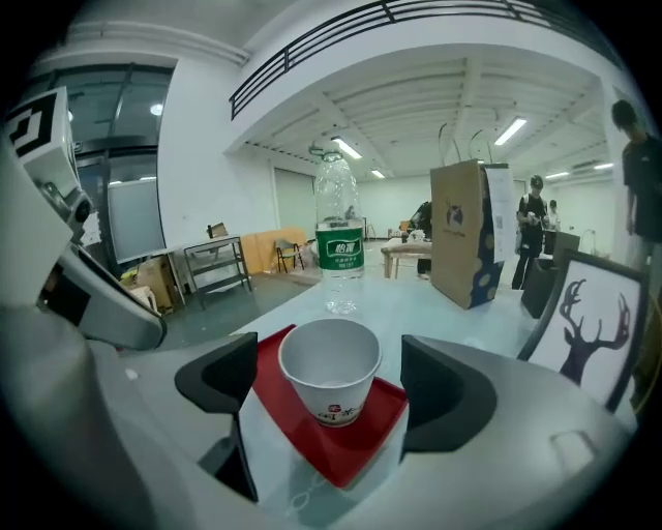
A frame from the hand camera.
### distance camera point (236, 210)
approx. 2.7 m

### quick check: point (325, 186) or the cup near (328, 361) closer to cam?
the cup near (328, 361)

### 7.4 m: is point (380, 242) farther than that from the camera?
no

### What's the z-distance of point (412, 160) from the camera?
approx. 3.7 m

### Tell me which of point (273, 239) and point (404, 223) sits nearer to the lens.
point (273, 239)

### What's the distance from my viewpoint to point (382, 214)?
approx. 4.8 m

